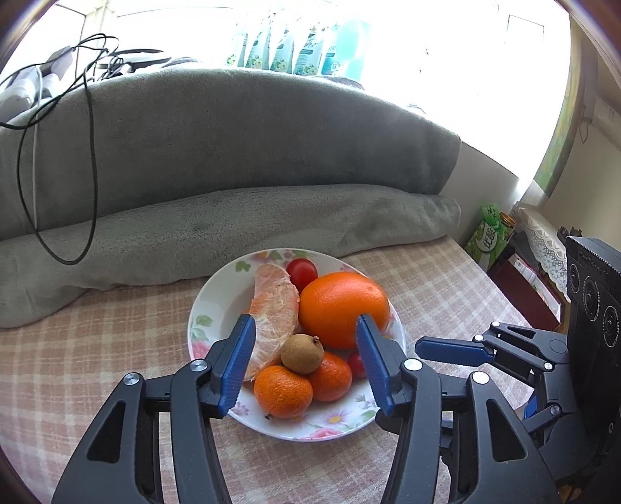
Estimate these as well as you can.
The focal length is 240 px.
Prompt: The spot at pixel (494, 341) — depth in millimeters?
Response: Its depth is about 121 mm.

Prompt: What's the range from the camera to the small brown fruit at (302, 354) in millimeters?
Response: Estimated at 135 mm.

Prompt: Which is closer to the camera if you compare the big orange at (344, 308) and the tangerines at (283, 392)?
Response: The nearer one is the tangerines.

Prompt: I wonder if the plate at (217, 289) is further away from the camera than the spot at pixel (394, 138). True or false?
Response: False.

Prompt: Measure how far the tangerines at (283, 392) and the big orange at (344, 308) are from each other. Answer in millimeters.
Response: Around 73 mm, point to point.

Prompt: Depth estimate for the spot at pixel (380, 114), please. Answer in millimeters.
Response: 244 mm or so.

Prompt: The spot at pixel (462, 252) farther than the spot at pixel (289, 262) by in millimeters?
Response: Roughly 145 mm.

